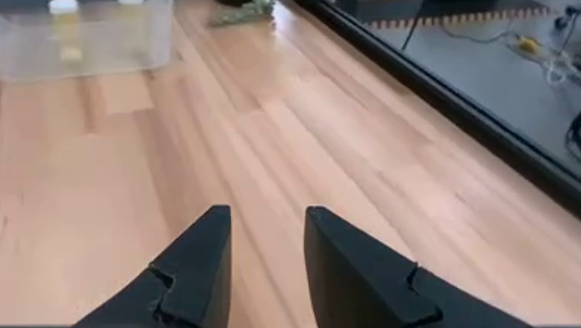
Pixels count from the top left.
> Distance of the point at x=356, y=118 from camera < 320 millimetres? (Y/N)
N.
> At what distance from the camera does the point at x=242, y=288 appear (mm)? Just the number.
280
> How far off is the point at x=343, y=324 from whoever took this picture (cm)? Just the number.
8.5
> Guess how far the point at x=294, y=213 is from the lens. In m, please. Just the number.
0.336
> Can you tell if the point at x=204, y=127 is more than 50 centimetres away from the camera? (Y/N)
N.
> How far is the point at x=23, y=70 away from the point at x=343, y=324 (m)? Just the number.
0.454
